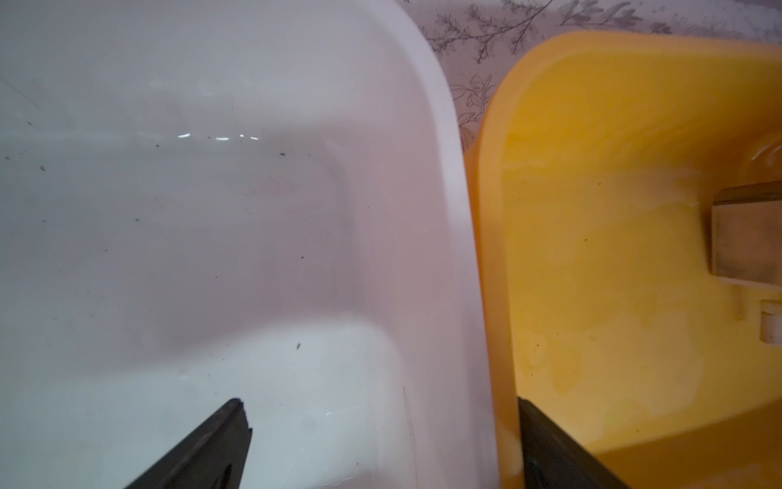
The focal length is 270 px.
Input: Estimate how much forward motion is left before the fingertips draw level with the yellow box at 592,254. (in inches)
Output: approximately 3.4 in
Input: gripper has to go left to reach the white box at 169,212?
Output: yes
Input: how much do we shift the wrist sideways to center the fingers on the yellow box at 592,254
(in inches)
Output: right 5.1 in
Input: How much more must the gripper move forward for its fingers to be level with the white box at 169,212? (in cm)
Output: approximately 5.7 cm
